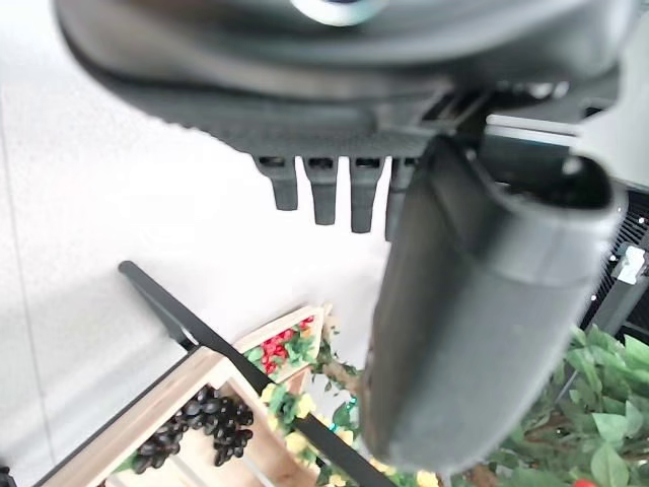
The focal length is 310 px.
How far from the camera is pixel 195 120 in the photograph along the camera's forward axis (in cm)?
6.2

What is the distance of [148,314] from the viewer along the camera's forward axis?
77.7 cm

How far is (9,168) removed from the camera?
0.470 metres

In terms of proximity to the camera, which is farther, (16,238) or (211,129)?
(16,238)

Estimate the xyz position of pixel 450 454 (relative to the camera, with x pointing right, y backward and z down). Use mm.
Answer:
(25, -69, 46)

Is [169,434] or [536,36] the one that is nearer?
[536,36]

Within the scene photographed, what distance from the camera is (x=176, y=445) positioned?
475mm

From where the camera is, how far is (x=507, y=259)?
0.156 feet

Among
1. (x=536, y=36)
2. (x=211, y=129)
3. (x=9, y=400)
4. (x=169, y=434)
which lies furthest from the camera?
(x=9, y=400)

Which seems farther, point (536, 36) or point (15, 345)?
point (15, 345)

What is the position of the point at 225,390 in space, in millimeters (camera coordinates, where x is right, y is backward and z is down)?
(-187, -505, 226)

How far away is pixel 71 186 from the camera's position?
1.796 ft

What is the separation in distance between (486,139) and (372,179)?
99 millimetres

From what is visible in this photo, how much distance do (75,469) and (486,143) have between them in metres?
0.575

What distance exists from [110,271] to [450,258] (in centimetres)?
79.5

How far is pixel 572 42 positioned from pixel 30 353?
0.871 meters

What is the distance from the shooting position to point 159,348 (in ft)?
2.779

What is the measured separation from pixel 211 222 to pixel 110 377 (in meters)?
0.456

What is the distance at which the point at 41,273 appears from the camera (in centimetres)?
55.8

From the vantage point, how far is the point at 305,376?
1.350 meters

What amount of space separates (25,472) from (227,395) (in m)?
0.604

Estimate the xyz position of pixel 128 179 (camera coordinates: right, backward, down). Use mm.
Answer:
(-425, -620, -149)

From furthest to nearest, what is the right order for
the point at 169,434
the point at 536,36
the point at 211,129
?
the point at 169,434, the point at 211,129, the point at 536,36
